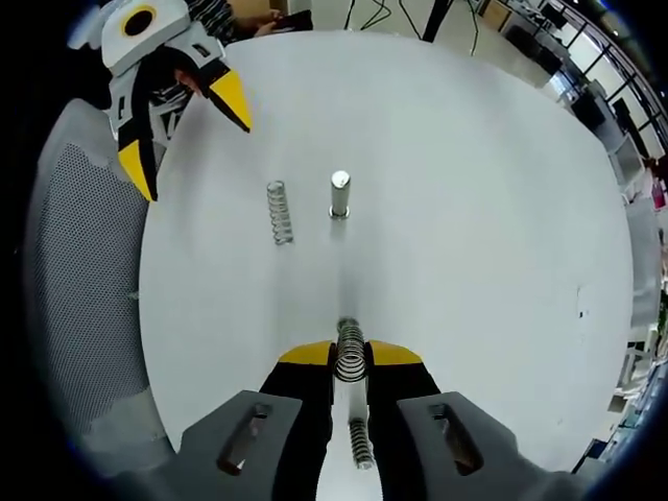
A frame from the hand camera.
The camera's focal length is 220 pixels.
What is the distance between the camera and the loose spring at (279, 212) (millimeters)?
177 mm
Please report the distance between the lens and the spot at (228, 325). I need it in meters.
0.158 m
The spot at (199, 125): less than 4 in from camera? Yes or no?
no
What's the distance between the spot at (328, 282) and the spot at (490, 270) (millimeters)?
150 mm
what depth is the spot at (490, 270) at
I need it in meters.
0.175 m
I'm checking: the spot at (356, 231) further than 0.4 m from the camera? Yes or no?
no
